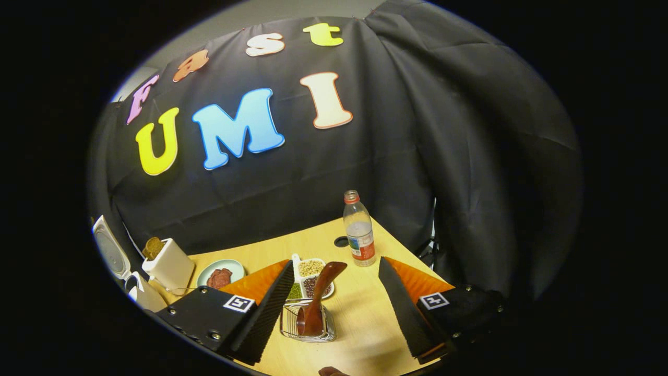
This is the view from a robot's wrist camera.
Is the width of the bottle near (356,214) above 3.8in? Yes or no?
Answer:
No
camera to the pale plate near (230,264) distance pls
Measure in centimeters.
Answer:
Looks like 42.2cm.
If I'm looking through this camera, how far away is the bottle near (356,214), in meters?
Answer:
That's 0.320m.
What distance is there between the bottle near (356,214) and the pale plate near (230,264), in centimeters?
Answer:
I'd say 45.1cm.
